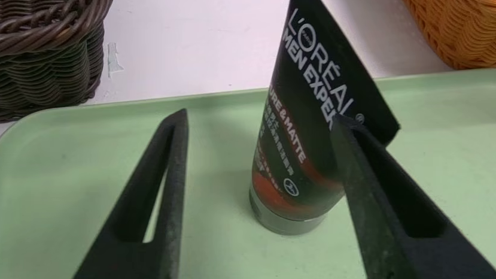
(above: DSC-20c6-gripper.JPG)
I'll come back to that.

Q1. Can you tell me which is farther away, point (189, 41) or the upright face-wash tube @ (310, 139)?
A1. point (189, 41)

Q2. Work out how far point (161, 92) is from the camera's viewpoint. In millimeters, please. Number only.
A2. 280

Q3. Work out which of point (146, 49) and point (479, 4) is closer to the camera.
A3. point (479, 4)

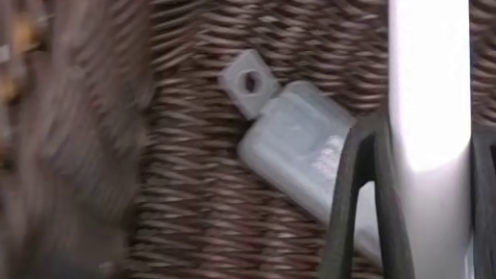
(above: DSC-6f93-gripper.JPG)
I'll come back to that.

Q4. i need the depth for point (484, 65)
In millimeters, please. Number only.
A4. 234

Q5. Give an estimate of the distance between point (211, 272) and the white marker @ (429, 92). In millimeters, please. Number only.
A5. 100

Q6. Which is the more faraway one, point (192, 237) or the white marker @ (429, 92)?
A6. point (192, 237)

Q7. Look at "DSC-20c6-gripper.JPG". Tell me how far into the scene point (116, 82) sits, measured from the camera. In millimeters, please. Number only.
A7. 283

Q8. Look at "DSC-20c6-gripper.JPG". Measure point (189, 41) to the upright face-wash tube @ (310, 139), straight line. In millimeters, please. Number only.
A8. 193

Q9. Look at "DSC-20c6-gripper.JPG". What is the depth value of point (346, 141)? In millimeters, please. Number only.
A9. 120

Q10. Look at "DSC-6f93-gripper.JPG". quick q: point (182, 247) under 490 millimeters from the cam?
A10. yes

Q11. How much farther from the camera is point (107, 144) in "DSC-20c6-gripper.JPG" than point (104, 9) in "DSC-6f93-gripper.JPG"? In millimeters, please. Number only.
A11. 93

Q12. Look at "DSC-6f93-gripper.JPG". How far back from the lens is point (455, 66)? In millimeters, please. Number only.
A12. 155

